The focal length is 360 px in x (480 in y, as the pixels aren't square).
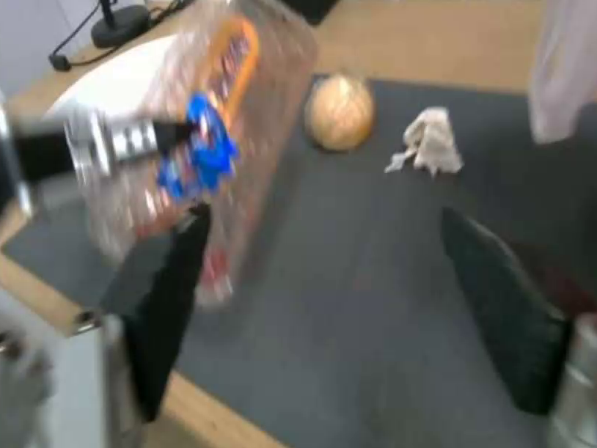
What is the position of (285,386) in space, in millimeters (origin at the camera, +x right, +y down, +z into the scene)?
(-10, 96, 281)

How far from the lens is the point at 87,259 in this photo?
16.52 inches

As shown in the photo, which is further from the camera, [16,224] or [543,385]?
[16,224]

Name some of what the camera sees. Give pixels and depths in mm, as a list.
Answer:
- beige ball (339,110): 411 mm

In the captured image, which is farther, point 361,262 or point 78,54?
point 78,54

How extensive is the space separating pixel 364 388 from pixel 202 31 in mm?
244

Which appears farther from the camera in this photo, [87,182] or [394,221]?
[394,221]

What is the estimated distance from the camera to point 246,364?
0.977ft

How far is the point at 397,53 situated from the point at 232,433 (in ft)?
1.58

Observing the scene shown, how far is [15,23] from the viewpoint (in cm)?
109.9

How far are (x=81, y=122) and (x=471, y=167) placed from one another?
35.5 centimetres

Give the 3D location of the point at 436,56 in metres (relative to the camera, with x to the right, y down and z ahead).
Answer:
(0.208, -0.190, 0.534)

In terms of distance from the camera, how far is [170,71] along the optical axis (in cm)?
28.0

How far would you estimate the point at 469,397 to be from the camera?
250 mm

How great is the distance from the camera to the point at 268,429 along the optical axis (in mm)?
265

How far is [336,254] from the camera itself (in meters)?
0.34

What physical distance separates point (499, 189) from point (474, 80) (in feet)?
0.58

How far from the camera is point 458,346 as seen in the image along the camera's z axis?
0.27 m
